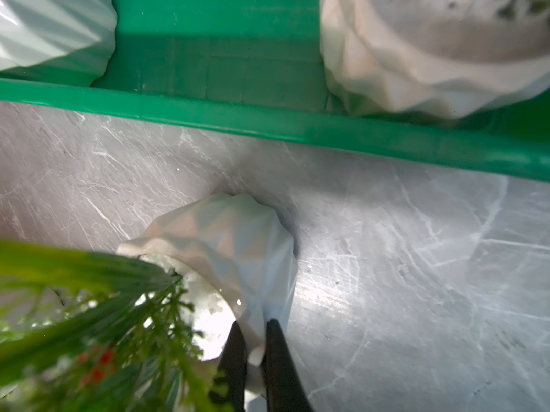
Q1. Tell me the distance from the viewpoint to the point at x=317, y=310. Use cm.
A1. 17.2

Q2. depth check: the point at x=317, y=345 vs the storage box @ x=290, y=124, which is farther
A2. point at x=317, y=345

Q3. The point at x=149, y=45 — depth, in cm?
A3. 15.6

